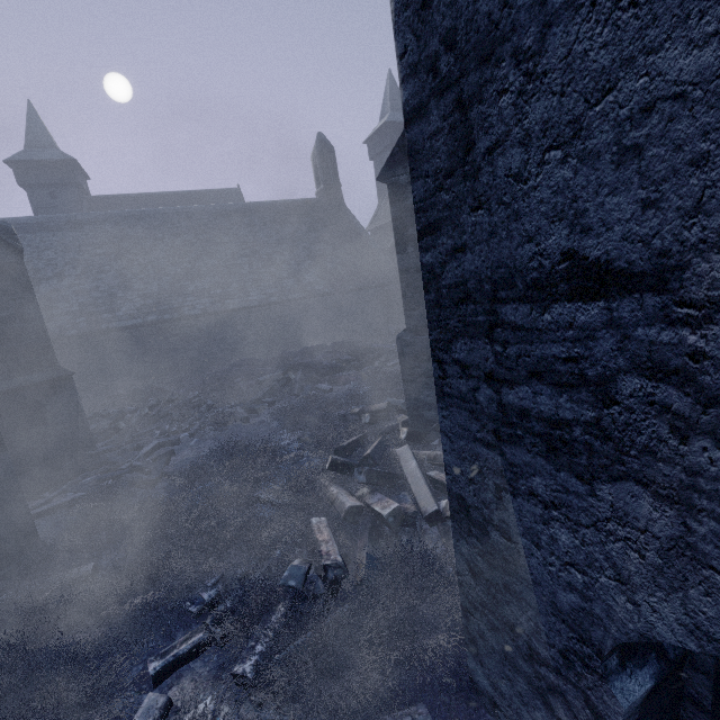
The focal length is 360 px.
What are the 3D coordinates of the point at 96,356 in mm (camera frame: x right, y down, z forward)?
(-11427, -171, 15594)

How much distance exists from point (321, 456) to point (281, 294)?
13.7 m

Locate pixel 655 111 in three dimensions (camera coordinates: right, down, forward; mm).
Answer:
(831, -698, 1013)

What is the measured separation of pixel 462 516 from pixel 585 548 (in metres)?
0.92

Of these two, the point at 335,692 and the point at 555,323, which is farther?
the point at 335,692

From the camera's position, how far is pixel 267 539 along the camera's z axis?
447cm

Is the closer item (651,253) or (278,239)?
(651,253)

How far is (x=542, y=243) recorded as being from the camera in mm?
1421

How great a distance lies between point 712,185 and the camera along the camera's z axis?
0.94 m

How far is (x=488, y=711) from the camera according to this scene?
2.70 m

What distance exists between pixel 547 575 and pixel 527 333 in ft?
4.07

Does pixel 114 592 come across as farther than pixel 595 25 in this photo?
Yes

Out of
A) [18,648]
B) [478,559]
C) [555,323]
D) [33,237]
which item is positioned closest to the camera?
[555,323]

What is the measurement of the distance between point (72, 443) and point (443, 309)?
29.0ft

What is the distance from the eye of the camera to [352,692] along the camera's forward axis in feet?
8.90

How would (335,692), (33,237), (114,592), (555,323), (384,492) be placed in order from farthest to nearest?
(33,237)
(384,492)
(114,592)
(335,692)
(555,323)

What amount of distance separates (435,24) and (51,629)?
19.2 feet

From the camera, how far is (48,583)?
446 centimetres

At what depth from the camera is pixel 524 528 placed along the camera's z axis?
189cm

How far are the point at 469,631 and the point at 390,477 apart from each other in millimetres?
2553

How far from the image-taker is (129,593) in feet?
13.0

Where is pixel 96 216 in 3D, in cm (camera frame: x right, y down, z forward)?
(-1462, -795, 1995)

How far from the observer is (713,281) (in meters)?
0.98
